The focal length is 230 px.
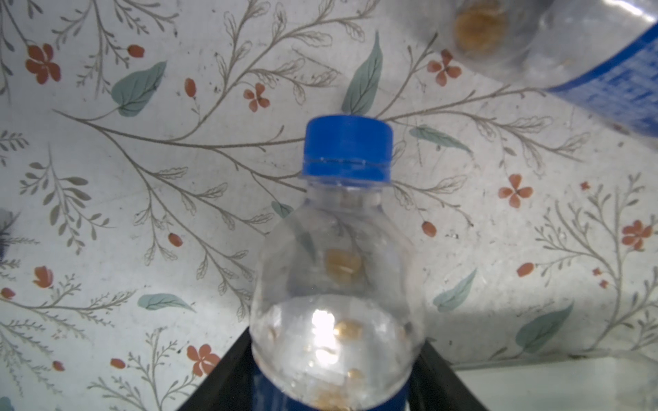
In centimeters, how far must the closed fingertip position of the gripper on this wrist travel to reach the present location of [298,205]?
5.7

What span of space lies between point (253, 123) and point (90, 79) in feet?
0.280

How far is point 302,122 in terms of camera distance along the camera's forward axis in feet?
0.364

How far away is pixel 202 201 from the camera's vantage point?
0.118m

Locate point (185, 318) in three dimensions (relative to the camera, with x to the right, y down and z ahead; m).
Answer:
(-0.079, 0.057, 0.126)

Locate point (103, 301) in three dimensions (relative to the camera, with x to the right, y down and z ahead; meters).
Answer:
(-0.125, 0.050, 0.128)

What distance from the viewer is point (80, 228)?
0.124m

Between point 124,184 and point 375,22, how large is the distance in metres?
0.145

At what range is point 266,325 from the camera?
69 millimetres

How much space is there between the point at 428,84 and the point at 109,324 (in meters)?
0.205

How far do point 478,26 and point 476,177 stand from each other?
0.199 ft

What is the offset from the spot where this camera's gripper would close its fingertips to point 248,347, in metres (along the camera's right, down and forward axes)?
(-0.027, -0.005, -0.014)

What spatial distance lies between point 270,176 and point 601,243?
16.0 centimetres

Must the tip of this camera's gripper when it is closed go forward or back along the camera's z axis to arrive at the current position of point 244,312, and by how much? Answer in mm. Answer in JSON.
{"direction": "forward", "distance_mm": 29}

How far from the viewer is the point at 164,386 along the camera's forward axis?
0.433 feet

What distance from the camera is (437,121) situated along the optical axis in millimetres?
107

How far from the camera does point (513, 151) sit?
106 mm

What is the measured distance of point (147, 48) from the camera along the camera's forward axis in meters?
0.112

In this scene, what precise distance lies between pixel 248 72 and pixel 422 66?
3.18 inches

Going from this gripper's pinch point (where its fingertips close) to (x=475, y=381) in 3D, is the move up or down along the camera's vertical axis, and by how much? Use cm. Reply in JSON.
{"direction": "down", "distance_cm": 3.4}

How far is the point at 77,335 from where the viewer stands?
5.18 inches

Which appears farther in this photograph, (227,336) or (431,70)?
(227,336)

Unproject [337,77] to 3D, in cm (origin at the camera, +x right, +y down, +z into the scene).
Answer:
(0.4, -5.6, 10.8)
